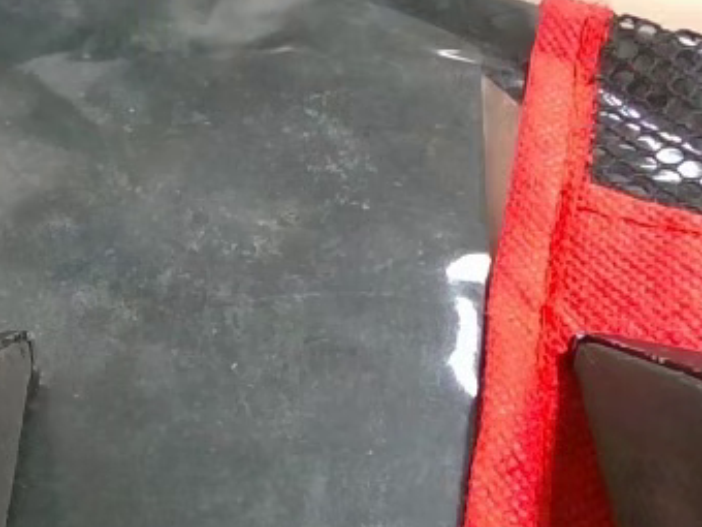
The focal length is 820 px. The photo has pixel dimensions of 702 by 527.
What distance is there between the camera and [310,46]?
6.40 inches

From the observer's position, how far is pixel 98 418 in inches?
4.07

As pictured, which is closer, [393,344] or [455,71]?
[393,344]

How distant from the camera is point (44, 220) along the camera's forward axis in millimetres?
124

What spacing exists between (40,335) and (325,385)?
41 millimetres

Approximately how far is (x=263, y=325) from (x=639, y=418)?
0.160ft

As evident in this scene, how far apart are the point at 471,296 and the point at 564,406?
0.020 m

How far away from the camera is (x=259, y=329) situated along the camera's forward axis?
114mm

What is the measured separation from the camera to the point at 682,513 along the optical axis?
8.4cm

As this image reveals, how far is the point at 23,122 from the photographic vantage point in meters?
0.140

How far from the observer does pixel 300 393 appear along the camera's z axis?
0.107 metres

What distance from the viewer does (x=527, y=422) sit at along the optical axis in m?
0.106

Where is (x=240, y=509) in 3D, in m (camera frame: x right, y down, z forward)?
(-0.013, 0.030, 0.097)

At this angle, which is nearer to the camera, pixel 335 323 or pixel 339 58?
pixel 335 323

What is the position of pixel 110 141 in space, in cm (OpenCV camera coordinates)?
(-4.2, -2.1, 13.8)

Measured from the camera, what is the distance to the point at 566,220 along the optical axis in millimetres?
125

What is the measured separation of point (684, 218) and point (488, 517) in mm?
56

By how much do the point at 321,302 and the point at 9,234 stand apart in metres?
0.050

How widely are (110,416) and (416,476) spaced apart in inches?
1.57

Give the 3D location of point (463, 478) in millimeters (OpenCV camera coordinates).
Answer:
(14, 27, 102)

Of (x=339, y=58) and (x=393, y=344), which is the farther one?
(x=339, y=58)
